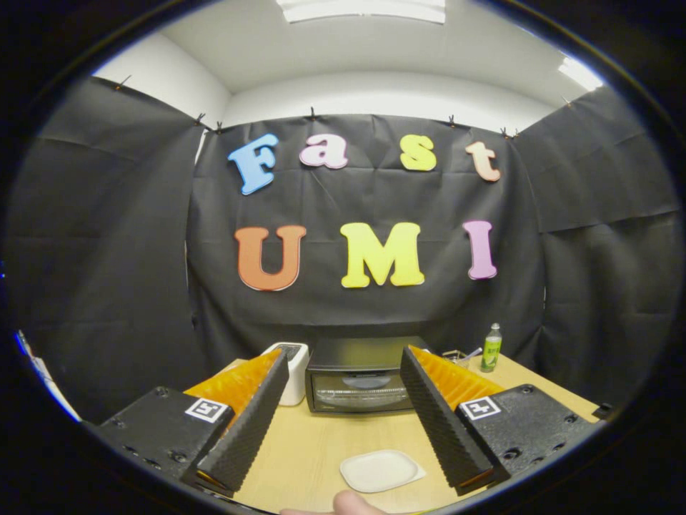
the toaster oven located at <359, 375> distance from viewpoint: 0.453 m
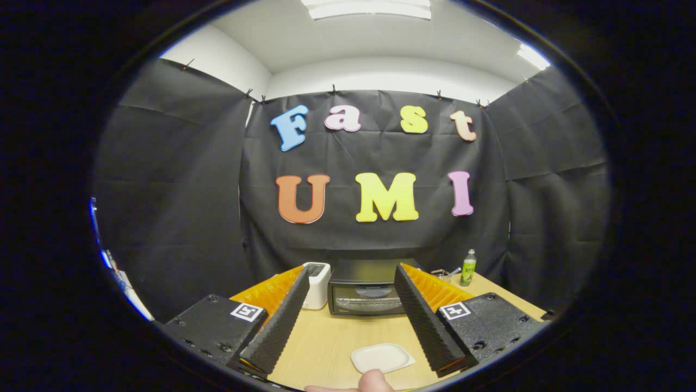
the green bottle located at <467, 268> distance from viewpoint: 0.596 m
